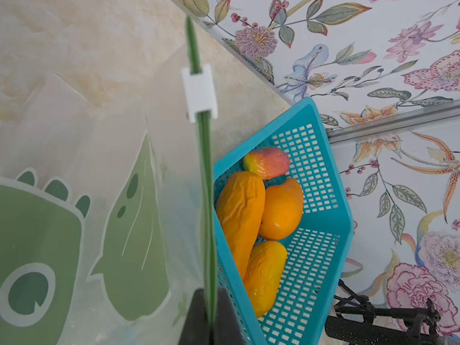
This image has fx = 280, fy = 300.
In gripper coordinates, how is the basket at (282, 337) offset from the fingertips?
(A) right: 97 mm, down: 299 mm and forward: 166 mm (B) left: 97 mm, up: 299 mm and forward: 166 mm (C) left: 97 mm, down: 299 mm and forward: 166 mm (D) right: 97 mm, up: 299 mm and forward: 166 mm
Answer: (A)
